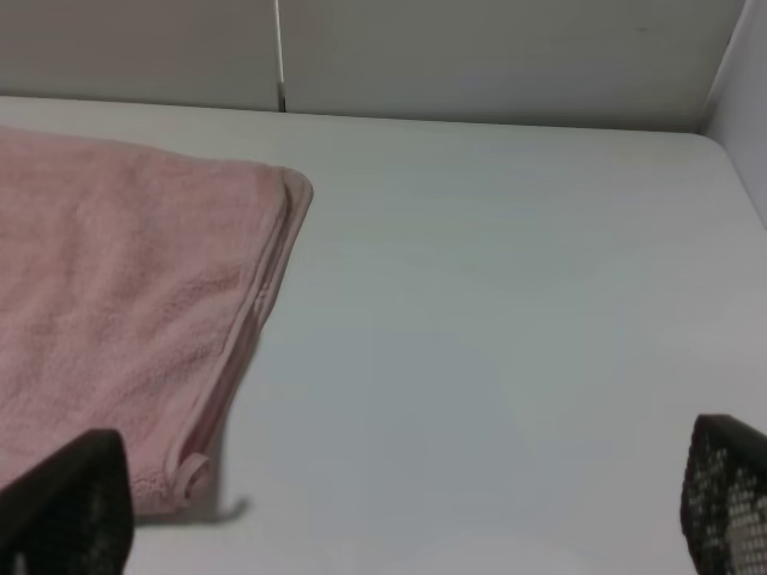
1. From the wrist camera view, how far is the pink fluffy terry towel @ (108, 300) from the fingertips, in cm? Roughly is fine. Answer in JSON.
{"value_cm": 39}
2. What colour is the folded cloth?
The folded cloth is pink.
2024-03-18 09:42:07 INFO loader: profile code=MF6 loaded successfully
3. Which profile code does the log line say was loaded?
The profile code that was loaded is MF6.
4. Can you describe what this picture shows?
A folded cloth lies on the left side of a smooth, pale surface, with dark textured gripper tips at the lower corners and panels behind.
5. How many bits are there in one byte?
Eight bits.
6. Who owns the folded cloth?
Can't tell from the photo.
